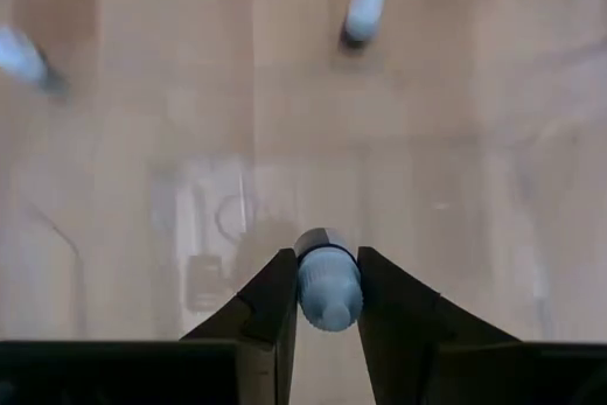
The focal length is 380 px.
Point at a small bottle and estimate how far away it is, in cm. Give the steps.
Position in the image: (367, 1)
Endpoints: (348, 12), (379, 20)
Apparent span = sqrt((379 - 348)^2 + (20 - 12)^2) = 32 px
Actual span ≈ 2.0 cm
Distance = focal length * actual span / apparent span = 380 * 2.0 / 32 = 23.8 cm
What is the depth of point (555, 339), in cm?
23.3
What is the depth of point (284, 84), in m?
0.24
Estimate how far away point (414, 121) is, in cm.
24.3
